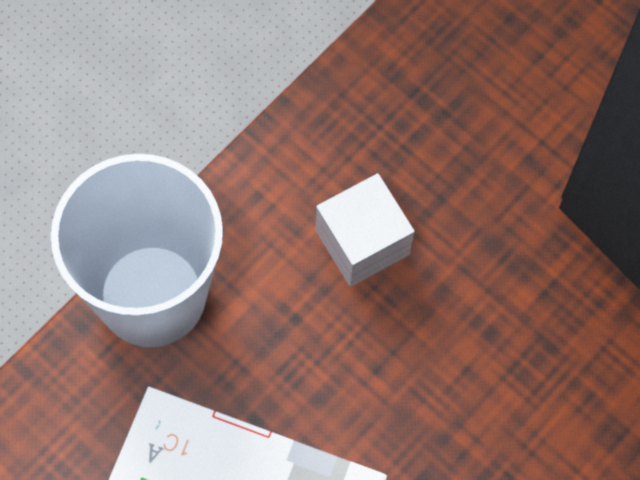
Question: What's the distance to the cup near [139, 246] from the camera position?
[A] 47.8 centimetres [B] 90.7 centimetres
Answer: B

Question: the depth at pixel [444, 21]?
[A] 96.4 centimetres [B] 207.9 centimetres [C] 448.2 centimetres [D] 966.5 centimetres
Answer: A

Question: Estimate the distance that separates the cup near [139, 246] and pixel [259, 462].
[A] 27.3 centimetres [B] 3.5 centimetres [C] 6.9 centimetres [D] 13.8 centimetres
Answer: D

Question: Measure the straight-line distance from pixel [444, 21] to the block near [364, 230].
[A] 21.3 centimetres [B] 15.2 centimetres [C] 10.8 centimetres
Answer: B

